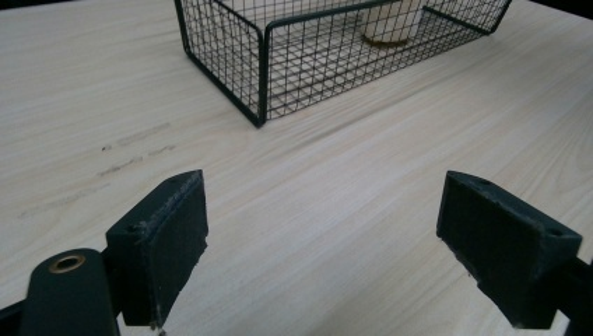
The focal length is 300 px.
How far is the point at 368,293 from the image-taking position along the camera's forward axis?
162 millimetres

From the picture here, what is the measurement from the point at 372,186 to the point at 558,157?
6.50 inches

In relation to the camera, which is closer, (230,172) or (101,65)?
(230,172)

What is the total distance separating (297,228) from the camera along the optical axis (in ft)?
0.612

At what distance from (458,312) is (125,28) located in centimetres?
42.1

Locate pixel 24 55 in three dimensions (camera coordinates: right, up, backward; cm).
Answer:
(-27.1, 11.2, -30.0)

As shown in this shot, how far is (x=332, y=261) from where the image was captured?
0.568 feet

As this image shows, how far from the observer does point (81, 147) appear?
0.725 ft

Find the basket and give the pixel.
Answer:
(259, 77)

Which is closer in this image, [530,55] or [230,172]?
[230,172]

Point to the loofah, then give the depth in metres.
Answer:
(390, 24), 0.347 metres

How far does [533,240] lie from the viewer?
6.5 centimetres

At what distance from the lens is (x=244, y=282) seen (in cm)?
16.2

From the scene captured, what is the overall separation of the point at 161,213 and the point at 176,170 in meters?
0.150

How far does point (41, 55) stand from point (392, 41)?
377 mm

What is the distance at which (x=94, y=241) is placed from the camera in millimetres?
172

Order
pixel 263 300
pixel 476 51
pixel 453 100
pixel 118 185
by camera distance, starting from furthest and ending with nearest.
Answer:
pixel 476 51
pixel 453 100
pixel 118 185
pixel 263 300

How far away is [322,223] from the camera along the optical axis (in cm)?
19.0

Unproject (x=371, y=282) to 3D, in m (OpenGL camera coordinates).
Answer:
(0.041, -0.062, -0.166)
